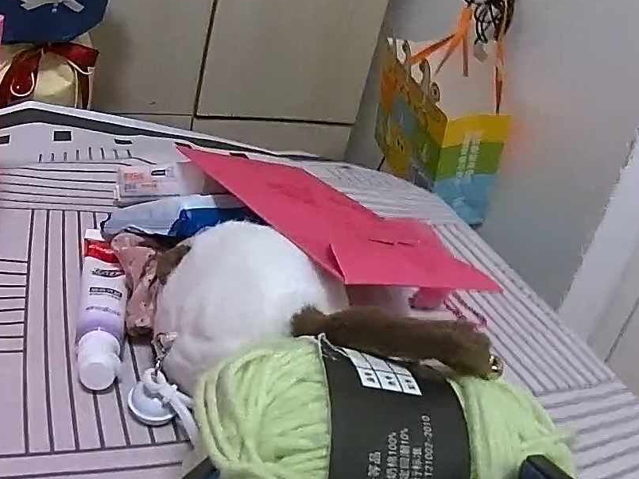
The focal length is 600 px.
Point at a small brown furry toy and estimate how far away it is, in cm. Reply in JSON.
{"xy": [392, 334], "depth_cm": 17.5}
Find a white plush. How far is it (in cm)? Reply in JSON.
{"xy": [241, 298], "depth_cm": 19.7}
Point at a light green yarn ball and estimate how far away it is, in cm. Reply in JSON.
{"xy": [368, 465], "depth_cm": 14.4}
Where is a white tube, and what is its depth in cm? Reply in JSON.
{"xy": [103, 322], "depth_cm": 23.8}
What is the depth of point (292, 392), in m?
0.148
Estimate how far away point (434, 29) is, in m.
0.981
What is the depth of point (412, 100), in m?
0.805
